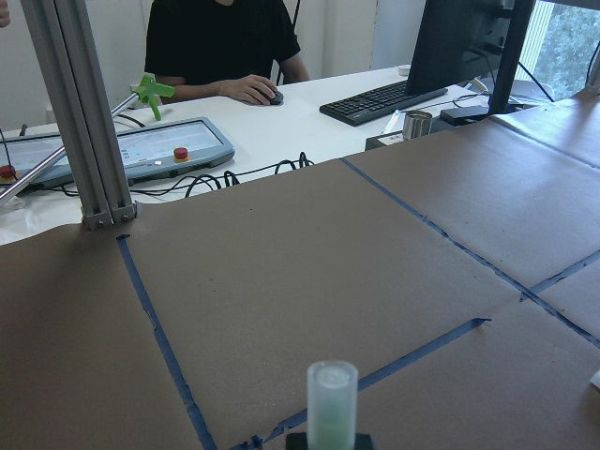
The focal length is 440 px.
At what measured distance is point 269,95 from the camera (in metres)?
1.284

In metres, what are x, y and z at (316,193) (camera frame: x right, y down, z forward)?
(0.025, -0.054, 0.692)

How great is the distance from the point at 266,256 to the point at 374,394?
227mm

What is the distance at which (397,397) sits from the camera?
1.318 feet

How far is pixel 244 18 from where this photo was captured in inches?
55.58

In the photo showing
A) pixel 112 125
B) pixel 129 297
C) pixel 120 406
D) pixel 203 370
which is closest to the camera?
pixel 120 406

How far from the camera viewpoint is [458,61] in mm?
1024

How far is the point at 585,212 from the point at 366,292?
40.5 cm

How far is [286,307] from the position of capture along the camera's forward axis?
1.608 ft

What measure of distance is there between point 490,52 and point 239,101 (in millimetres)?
696

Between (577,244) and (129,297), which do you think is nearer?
(129,297)

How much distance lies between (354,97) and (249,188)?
744mm

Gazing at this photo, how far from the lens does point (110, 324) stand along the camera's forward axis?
464 millimetres

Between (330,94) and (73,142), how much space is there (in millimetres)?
986

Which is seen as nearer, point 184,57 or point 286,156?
point 286,156

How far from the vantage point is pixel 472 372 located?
1.393 ft

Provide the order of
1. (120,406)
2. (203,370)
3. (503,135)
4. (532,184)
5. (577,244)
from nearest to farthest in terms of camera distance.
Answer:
(120,406) < (203,370) < (577,244) < (532,184) < (503,135)

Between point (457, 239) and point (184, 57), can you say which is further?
point (184, 57)

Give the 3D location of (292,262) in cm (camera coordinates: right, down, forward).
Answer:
(-1.0, 4.4, 55.4)

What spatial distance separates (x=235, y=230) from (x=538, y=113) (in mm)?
795

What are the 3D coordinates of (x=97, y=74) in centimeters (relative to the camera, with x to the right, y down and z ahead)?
(-23.1, -17.5, 49.7)

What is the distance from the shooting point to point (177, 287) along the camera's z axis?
1.681 feet

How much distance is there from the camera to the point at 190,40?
4.508ft
